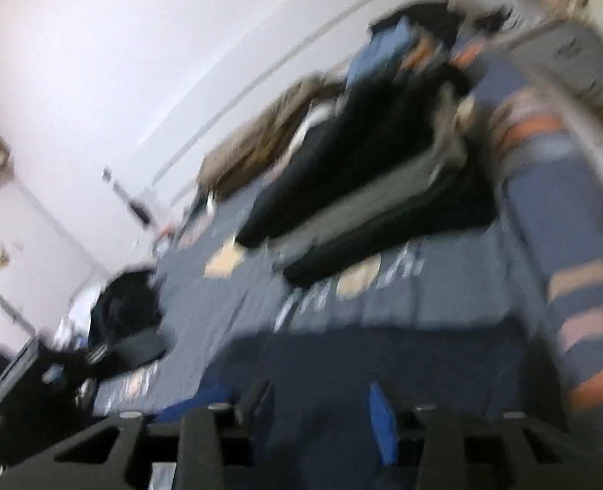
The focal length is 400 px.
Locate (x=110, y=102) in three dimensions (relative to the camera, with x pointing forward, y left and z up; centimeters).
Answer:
(190.4, 101.8, 78.3)

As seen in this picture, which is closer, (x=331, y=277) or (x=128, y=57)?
(x=331, y=277)

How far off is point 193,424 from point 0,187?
3074mm

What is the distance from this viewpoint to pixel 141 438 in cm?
7.4

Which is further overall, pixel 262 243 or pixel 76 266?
pixel 76 266

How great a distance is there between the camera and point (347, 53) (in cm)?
143.5

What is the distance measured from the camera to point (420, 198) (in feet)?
1.26

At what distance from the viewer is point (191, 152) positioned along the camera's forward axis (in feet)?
6.33

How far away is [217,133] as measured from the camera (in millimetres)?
1815

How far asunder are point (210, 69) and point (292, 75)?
0.39 meters

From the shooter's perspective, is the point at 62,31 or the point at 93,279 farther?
the point at 93,279

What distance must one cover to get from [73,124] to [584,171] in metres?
2.44

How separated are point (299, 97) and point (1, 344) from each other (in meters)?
2.18

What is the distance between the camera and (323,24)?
1.41 m

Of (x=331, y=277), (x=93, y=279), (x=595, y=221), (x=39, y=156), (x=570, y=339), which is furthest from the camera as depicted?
(x=93, y=279)

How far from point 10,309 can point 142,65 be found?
164.5 cm

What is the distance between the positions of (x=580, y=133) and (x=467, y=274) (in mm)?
258

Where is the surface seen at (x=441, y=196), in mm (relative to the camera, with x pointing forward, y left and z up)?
(377, -135, 50)

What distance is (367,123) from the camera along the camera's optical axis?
378mm

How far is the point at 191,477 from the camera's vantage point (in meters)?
0.06

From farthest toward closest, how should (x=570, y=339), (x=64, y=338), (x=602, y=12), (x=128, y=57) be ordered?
(x=128, y=57)
(x=64, y=338)
(x=602, y=12)
(x=570, y=339)

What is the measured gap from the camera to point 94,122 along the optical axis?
2.00m

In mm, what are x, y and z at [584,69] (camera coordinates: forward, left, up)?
(989, -898, 609)
